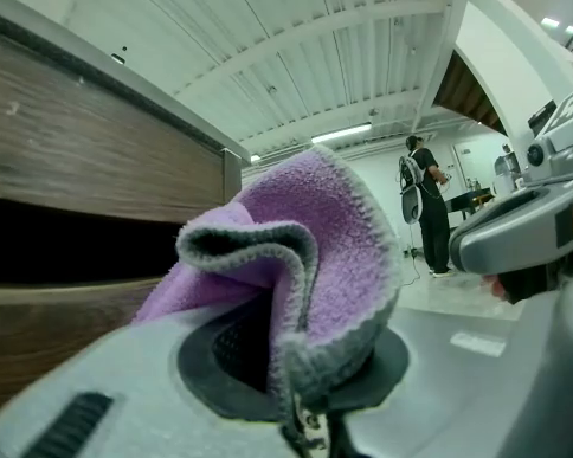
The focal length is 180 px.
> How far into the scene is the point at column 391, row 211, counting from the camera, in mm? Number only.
3805
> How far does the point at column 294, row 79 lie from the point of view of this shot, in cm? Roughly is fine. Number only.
207
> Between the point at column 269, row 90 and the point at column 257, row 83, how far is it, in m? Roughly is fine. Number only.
0.24
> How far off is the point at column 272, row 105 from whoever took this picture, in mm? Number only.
2607
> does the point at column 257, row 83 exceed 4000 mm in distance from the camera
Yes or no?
No.
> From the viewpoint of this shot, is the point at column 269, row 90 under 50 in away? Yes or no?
No.
